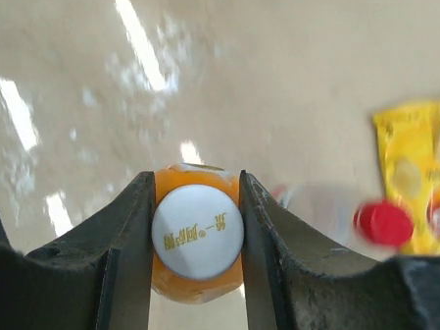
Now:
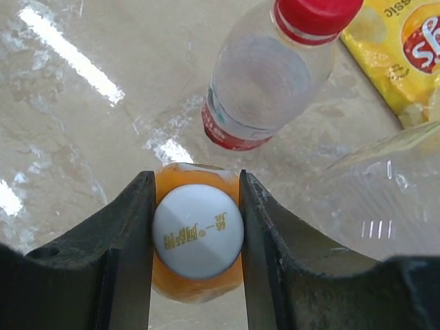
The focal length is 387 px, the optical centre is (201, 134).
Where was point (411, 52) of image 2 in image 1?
[431, 214]
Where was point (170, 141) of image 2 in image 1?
hidden
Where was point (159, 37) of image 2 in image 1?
[249, 123]
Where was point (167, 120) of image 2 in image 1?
hidden
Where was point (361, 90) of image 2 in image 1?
hidden
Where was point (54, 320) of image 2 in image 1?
on the gripper
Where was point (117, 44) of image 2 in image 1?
[217, 116]
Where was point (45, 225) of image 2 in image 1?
hidden
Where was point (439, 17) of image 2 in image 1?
out of view
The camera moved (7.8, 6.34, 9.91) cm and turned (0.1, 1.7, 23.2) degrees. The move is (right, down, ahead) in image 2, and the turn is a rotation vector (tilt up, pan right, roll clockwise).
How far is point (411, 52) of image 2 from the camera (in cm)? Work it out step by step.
Match in image 1: (431, 214)
Lens distortion: small
Without the rotation = (431, 214) rotated by (-0.1, -1.7, -23.2) degrees = (429, 120)
Parallax in y = 120 - 52 = 68 px
Pixels from centre = 120 - 134 = -14 px
Depth = (focal length · move down - pixels from centre · move ahead) / parallax = (387 · 6.34 - (-14) · 9.91) / 68 = (2453.58 - (-138.74)) / 68 = 2592.32 / 68 = 38.1 cm
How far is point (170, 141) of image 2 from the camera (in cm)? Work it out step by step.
Match in image 1: hidden, so can't triangulate
Estimated depth ≈ 36.1 cm
